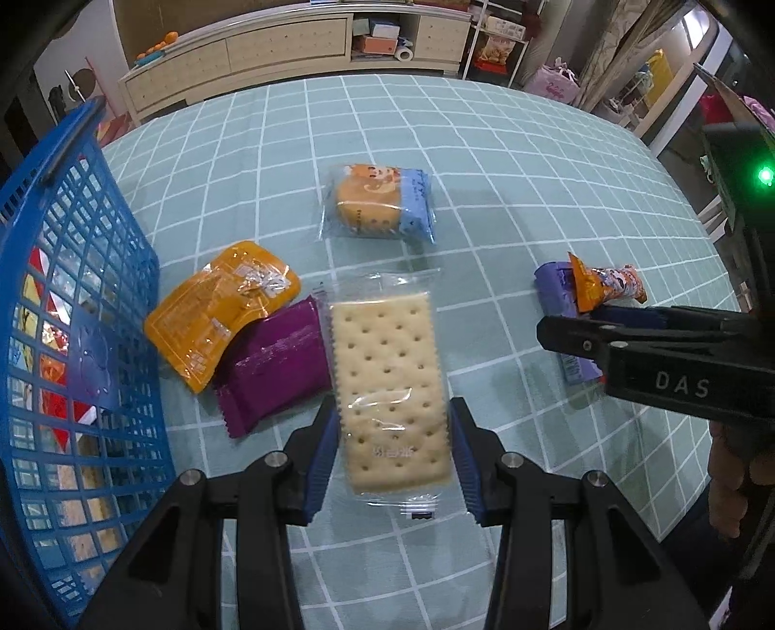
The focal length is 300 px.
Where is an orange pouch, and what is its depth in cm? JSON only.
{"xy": [220, 311], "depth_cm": 12.5}
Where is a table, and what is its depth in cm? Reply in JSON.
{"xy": [484, 159], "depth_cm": 20.5}
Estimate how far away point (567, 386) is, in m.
0.142
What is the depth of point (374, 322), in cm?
10.6
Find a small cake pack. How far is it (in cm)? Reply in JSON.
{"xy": [377, 201], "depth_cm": 14.9}
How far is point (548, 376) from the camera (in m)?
0.142
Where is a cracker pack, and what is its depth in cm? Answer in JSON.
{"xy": [392, 389], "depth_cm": 9.8}
